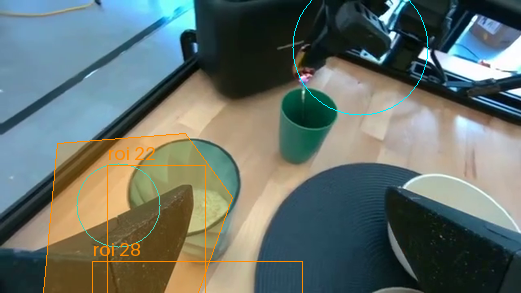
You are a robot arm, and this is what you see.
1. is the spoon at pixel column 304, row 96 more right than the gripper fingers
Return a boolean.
True
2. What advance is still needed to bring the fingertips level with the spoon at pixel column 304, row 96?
0.291 metres
